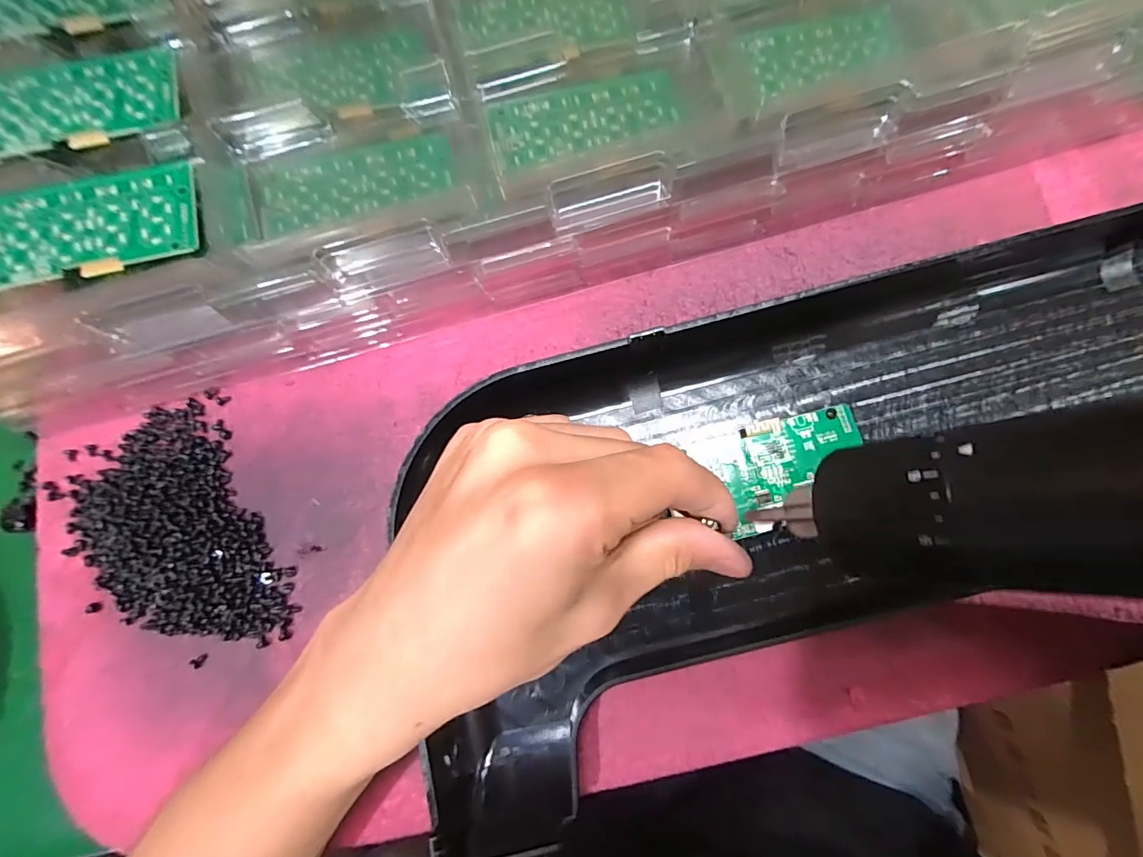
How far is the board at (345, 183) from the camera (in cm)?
24.0
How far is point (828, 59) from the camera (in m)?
0.238
